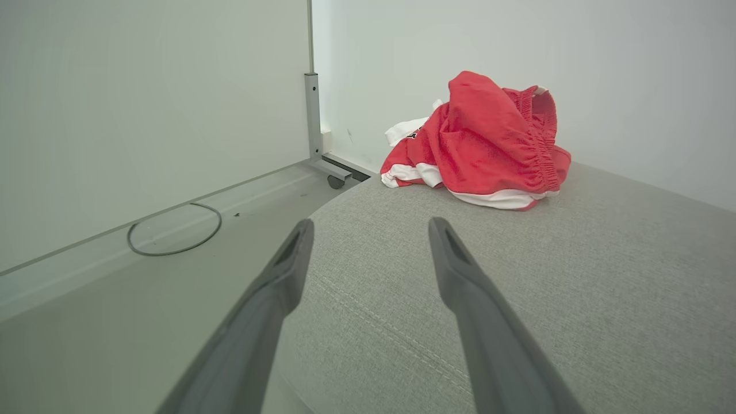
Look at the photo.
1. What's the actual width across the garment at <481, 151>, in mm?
211 mm
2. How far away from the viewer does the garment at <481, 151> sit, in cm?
35.0 cm
